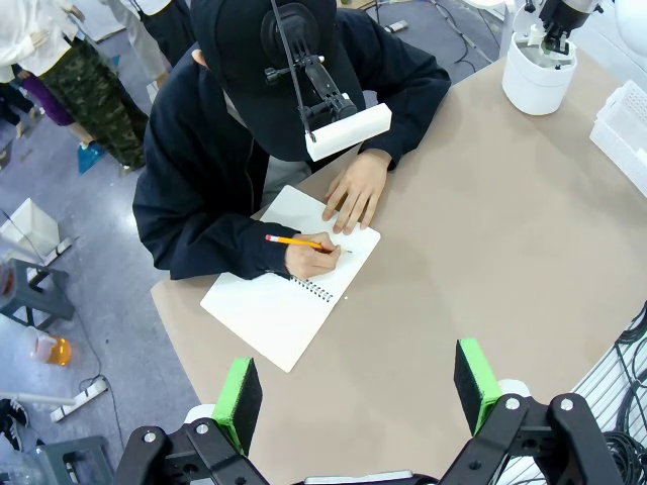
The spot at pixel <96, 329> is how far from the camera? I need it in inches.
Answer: 66.0 in
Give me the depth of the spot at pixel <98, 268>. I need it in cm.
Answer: 181.6 cm
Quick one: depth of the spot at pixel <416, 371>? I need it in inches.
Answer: 21.0 in
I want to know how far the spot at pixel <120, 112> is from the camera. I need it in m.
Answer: 1.641 m
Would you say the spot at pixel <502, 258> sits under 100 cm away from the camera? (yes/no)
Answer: yes
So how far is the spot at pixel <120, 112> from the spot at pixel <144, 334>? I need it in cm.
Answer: 115.7 cm
